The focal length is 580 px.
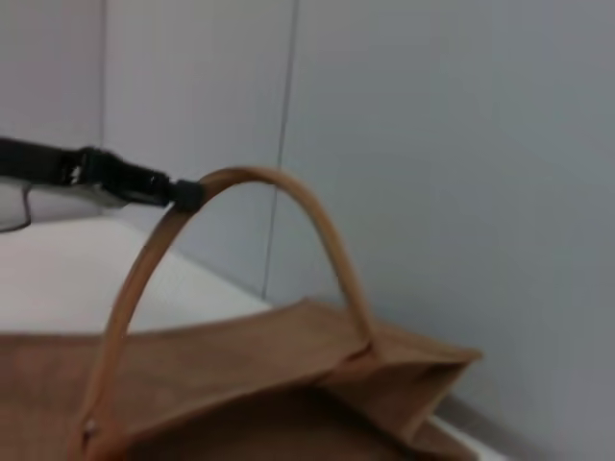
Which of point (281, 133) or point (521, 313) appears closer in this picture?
point (521, 313)

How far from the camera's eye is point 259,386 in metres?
0.440

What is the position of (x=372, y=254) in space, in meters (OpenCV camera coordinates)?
(0.053, 0.021, 0.523)

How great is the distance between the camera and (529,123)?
1.383 feet

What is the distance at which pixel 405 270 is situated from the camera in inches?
19.74

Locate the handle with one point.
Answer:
(307, 206)

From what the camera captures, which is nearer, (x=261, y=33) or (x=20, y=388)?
(x=20, y=388)

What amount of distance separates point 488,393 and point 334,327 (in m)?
0.144

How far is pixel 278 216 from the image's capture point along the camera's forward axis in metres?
0.618

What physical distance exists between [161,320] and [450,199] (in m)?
0.297

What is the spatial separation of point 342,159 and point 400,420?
0.764ft

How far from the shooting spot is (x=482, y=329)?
45.9 cm

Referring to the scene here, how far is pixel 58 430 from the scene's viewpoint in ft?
1.282

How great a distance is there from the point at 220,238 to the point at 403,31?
331mm

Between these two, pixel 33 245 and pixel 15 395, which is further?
pixel 33 245

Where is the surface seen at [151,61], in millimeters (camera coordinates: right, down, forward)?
(-201, -210, 723)

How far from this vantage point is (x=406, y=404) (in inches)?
17.15

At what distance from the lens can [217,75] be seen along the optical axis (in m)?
0.640
